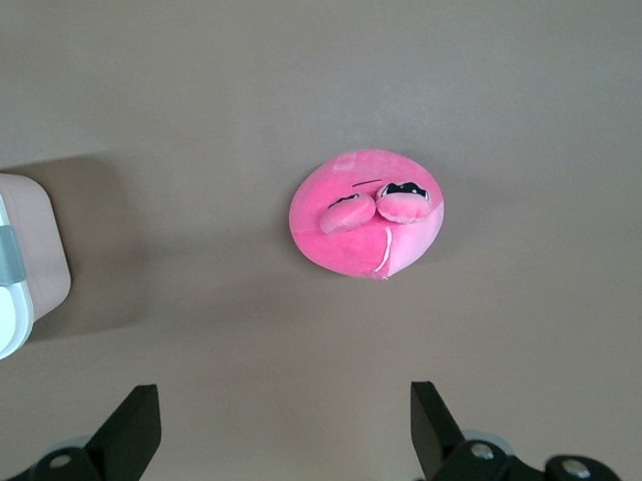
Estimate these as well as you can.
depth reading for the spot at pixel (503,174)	23.6 inches.
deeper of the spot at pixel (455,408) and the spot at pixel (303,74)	The spot at pixel (455,408).
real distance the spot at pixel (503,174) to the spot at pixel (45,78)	25.5 inches.
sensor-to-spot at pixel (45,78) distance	22.5 inches.
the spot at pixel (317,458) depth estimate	26.6 inches.
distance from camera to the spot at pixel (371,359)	25.5 inches.
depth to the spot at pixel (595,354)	25.5 inches.
